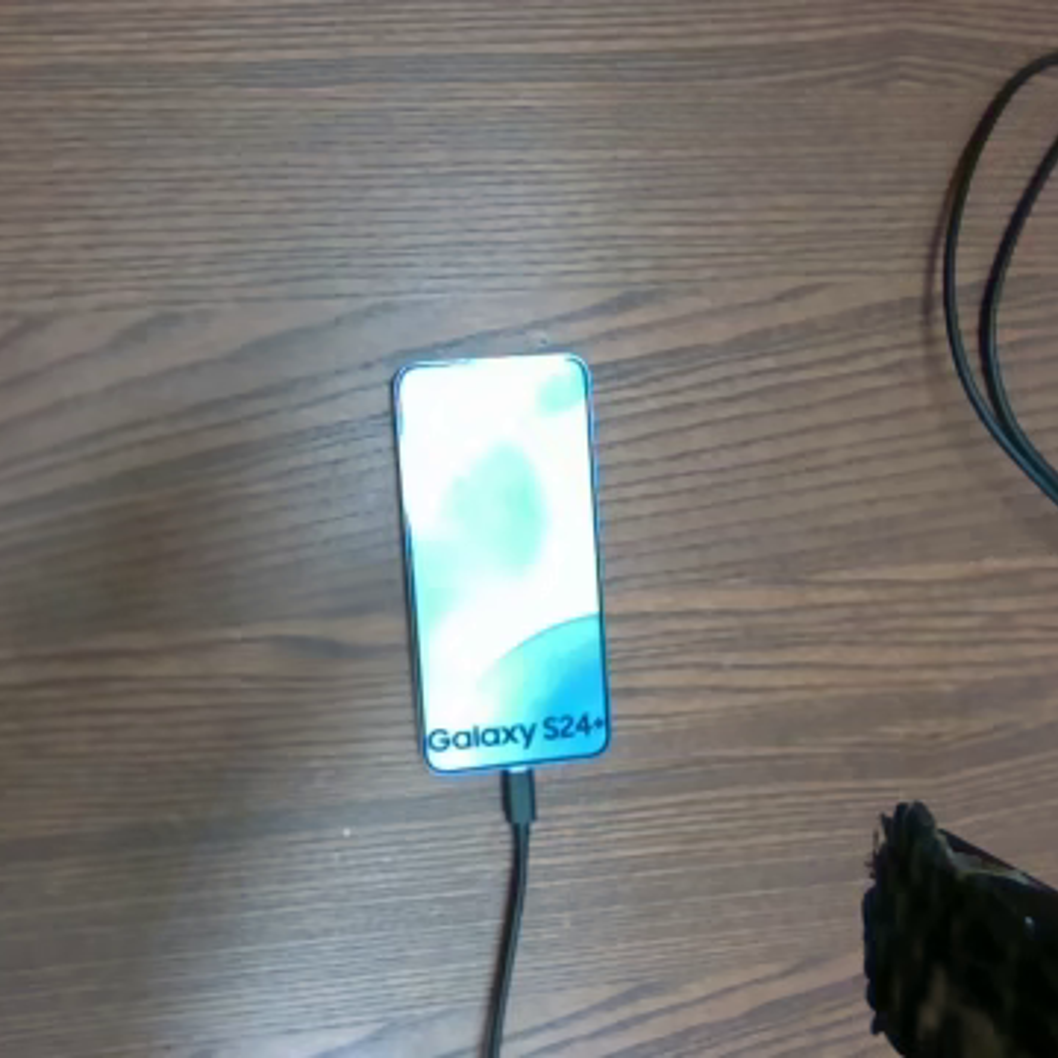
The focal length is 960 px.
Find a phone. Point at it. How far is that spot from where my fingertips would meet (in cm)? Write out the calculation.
Where the fingertips would meet: pixel (422, 869), depth ≈ 9.5 cm
Phone: pixel (498, 480), depth ≈ 36.7 cm
Forward = object depth - fingertip depth = 36.7 - 9.5 = 27.2 cm
Right of the fingertips ≈ 2.6 cm
Down from the fingertips ≈ -5.3 cm
Distance = sqrt(forward^2 + right^2 + down^2) = sqrt(27.2^2 + 2.6^2 + (-5.3)^2) = 27.8 cm
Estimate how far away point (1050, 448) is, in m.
0.410
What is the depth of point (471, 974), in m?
0.384
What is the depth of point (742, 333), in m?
0.388
